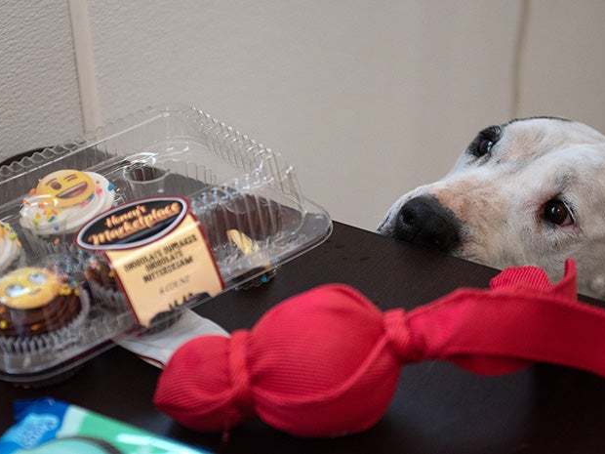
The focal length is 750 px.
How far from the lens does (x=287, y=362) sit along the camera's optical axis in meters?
0.48

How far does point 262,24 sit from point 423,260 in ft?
2.49

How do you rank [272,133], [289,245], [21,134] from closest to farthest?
[289,245], [21,134], [272,133]

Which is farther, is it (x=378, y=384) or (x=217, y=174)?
(x=217, y=174)

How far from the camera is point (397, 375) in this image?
20.0 inches

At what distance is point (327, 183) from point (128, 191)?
0.97 meters

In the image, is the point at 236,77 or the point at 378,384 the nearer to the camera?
the point at 378,384

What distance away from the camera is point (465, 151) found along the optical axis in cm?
111

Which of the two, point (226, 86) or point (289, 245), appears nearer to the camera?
point (289, 245)

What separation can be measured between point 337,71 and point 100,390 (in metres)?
1.14

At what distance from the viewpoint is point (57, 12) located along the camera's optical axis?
95 centimetres

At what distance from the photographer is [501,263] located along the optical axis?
37.3 inches

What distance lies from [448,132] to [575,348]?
1614 millimetres

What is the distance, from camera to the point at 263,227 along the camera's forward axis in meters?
0.73

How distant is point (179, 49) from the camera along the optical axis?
1212 mm

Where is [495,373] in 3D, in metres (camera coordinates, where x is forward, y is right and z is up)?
(0.51, 0.13, -0.10)

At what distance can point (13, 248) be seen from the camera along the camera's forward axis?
666 millimetres

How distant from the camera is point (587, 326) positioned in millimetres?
516

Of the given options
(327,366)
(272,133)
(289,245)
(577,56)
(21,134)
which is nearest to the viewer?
(327,366)

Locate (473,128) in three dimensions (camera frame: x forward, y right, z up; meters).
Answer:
(2.19, 0.50, 0.29)

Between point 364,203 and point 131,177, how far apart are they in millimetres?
1127

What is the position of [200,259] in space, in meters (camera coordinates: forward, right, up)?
(0.63, -0.09, -0.03)

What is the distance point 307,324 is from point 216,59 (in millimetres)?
892
